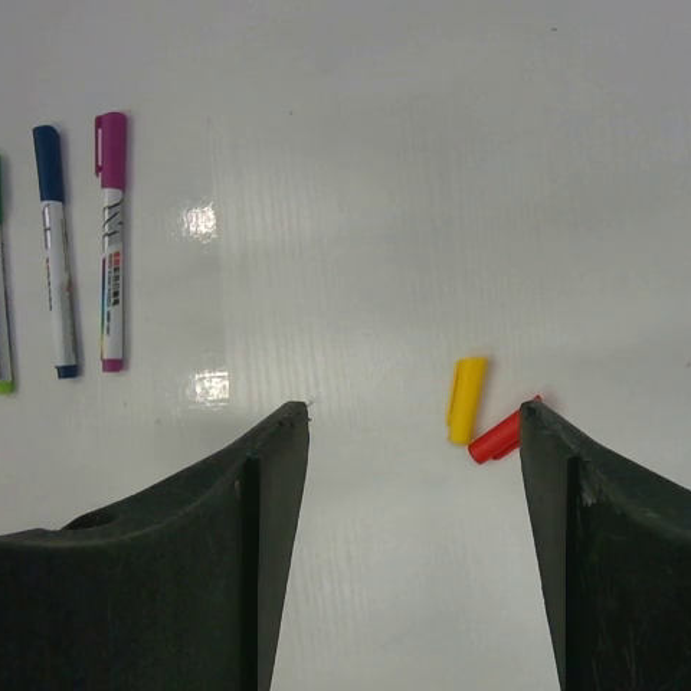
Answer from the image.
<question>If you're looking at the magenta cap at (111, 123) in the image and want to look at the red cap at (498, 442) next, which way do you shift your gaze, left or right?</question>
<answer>Right.</answer>
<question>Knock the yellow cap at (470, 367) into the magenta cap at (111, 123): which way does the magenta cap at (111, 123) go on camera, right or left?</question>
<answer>Left.</answer>
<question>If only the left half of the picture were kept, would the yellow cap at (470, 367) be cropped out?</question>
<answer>Yes.</answer>
